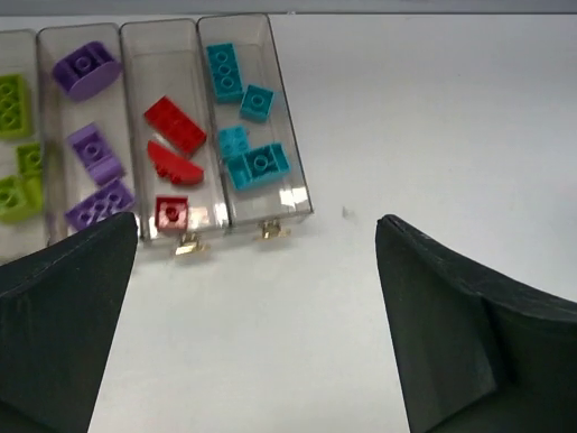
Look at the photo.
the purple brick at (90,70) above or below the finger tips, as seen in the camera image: above
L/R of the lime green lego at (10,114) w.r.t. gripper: left
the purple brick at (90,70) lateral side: left
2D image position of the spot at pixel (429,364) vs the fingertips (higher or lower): lower
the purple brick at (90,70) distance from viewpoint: 17.8 inches
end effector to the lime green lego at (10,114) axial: 9.6 inches
